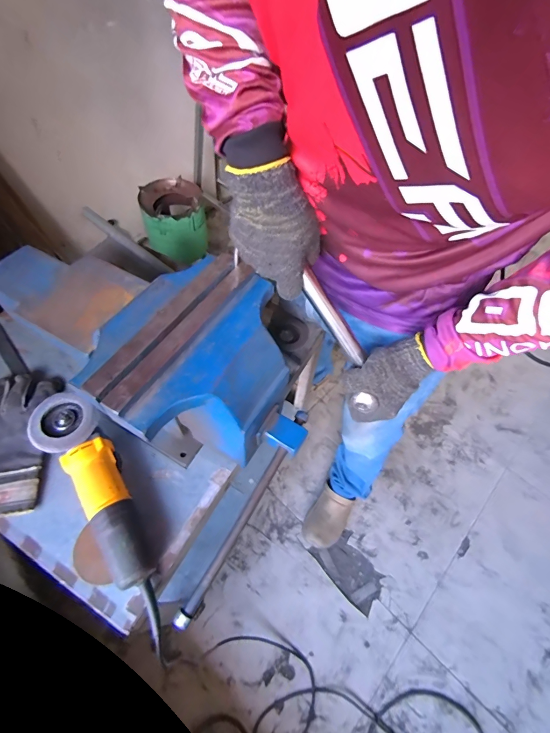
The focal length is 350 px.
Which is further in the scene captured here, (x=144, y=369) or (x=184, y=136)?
(x=184, y=136)

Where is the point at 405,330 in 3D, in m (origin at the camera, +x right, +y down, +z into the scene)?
(0.180, -0.049, 0.481)

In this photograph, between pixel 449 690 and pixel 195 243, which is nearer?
pixel 449 690

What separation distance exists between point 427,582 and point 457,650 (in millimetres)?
147

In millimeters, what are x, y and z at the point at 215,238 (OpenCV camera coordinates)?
(-280, -599, 1623)

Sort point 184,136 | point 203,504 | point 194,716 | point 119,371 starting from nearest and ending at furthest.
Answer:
1. point 119,371
2. point 203,504
3. point 194,716
4. point 184,136

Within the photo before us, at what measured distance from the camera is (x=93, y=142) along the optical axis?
1.316 meters

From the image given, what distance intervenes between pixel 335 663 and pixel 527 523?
691 mm

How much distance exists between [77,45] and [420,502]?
181.4 cm

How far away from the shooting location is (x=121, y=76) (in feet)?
4.142

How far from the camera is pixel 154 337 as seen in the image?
39.1 centimetres

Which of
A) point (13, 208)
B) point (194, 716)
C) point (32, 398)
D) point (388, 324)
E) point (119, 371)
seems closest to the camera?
point (119, 371)

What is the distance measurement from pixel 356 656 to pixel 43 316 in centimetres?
101.2

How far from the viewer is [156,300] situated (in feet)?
1.455

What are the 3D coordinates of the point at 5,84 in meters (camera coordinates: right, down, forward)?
(-0.827, -0.866, 1.068)

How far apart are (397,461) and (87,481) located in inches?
37.10

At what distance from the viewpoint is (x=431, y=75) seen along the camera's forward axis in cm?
16.1

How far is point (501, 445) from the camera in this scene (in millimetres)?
1180

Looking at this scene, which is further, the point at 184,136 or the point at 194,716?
the point at 184,136

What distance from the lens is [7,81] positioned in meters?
1.068

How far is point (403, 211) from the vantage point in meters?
0.247

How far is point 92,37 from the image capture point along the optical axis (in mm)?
1141

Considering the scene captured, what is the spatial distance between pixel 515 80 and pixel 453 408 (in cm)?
126.4
